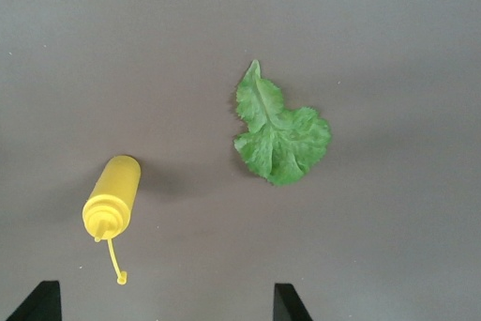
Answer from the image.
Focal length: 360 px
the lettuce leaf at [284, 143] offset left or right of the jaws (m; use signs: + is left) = -0.134
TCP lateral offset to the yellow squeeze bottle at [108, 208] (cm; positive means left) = 7.1
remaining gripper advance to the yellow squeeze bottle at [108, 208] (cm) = 18.9
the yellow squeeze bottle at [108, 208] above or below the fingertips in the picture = above
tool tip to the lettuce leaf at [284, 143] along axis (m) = 0.325
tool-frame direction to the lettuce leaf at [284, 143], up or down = up
